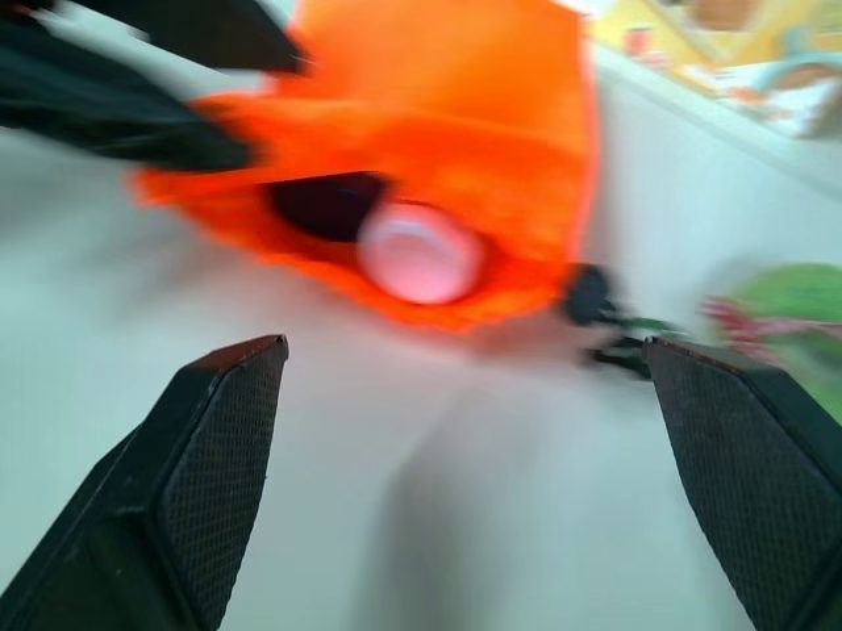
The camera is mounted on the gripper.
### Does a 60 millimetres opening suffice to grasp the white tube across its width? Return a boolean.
True

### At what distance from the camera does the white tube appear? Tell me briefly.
Maybe 147 millimetres.

